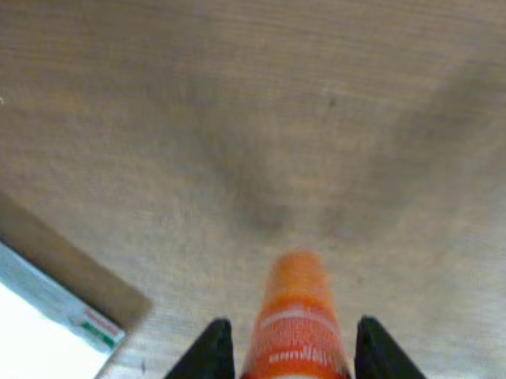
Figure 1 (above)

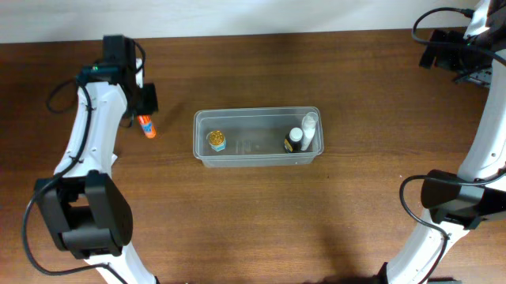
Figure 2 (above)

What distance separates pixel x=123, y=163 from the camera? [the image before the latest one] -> 240 millimeters
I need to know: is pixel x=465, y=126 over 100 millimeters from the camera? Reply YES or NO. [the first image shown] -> YES
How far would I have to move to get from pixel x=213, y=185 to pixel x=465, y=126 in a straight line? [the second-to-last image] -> 134 millimeters
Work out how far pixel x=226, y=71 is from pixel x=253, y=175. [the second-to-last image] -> 56 millimeters
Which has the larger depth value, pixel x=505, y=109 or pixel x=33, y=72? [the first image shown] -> pixel x=33, y=72
